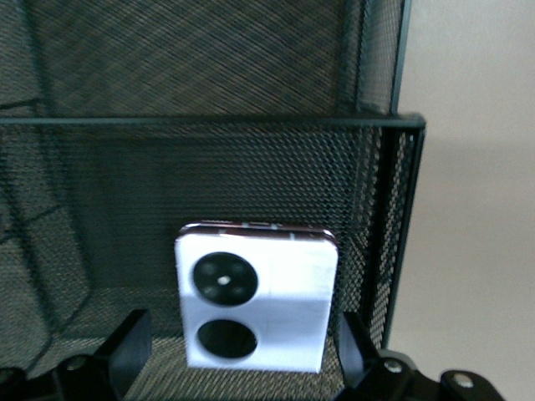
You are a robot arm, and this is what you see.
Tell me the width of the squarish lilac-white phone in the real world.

8.2 cm

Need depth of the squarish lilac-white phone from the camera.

17.3 cm

